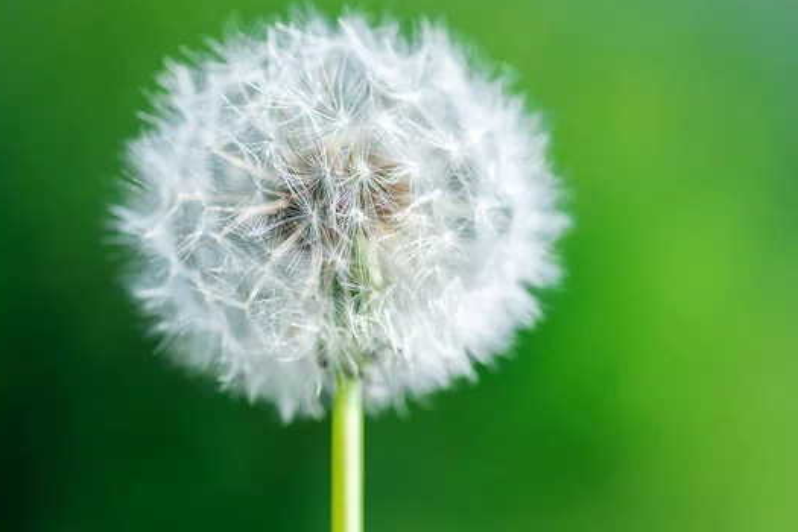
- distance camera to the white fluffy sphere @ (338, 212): 12.2 centimeters.
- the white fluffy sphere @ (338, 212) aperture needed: 4.5 centimeters.
